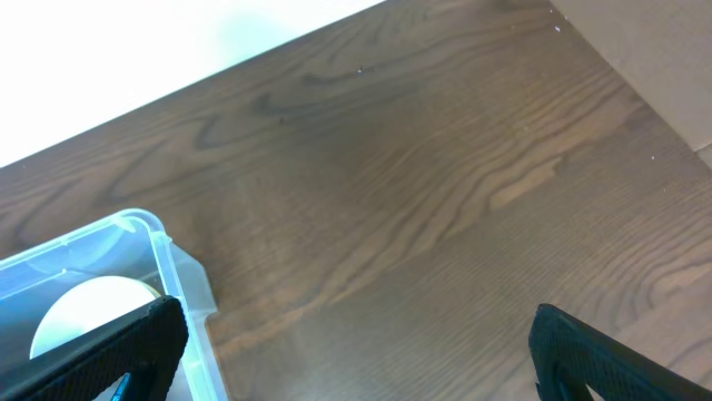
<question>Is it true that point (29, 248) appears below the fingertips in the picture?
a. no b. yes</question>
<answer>a</answer>
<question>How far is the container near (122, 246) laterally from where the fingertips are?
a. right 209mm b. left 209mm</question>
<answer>b</answer>
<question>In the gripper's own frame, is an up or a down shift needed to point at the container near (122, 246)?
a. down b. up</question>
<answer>a</answer>
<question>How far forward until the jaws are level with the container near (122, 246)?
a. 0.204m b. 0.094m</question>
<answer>a</answer>
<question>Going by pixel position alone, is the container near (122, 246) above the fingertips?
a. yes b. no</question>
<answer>a</answer>
